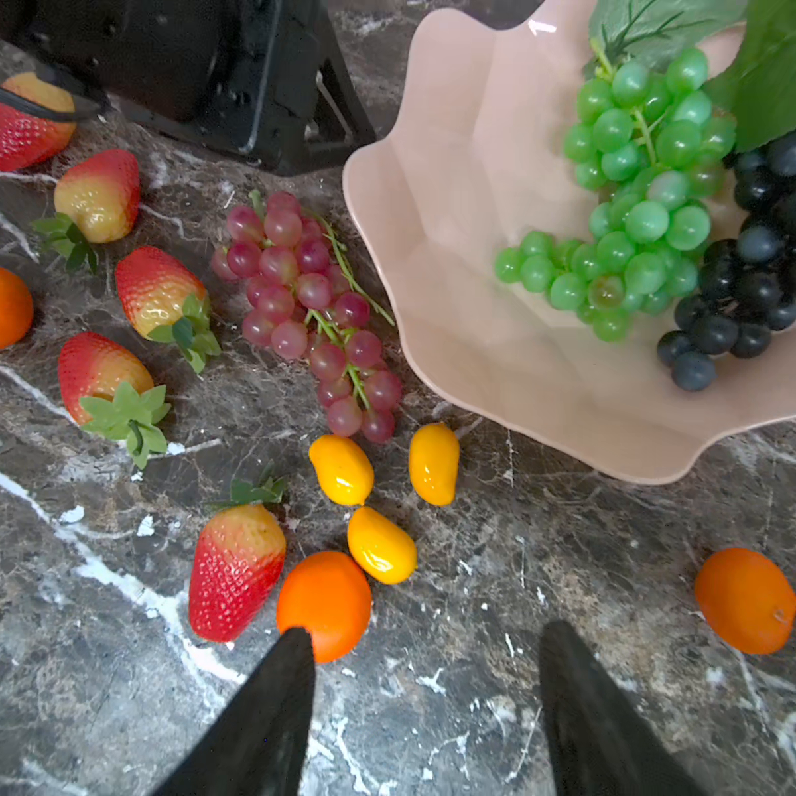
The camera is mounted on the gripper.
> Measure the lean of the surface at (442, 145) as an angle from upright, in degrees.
48
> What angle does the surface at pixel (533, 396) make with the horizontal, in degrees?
41
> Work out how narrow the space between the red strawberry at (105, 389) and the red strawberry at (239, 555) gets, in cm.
5
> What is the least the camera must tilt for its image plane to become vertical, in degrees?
76
